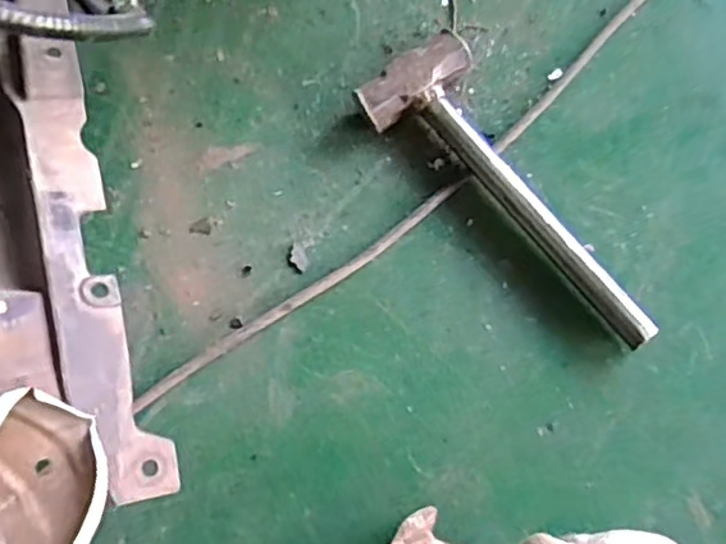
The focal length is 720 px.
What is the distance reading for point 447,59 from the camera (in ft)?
1.990

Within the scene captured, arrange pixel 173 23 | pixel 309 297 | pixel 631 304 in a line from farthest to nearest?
1. pixel 173 23
2. pixel 309 297
3. pixel 631 304

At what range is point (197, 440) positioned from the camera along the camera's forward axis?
616 millimetres

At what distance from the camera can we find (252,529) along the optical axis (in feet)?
1.961

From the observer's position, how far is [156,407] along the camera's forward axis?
62.9cm

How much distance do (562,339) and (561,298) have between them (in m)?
0.034

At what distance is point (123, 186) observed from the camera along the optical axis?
668 mm

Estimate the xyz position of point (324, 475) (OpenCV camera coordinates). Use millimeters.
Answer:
(-29, 162, 593)

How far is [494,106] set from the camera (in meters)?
0.635

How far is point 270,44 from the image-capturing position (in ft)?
2.233

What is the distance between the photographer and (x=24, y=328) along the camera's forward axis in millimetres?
527

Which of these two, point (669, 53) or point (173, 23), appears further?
point (173, 23)

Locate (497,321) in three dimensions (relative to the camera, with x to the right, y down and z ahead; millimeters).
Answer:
(114, 42, 605)

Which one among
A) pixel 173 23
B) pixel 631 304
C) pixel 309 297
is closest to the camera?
pixel 631 304

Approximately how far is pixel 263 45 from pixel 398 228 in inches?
8.82

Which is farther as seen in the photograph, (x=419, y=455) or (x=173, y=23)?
(x=173, y=23)

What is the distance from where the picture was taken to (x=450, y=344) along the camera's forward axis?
608 millimetres

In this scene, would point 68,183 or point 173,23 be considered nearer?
point 68,183

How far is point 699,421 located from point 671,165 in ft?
0.720

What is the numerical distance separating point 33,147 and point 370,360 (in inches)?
12.38

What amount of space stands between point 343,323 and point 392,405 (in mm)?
80

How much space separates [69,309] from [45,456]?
0.179 meters

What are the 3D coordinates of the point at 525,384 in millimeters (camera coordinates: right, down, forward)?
(135, 93, 592)
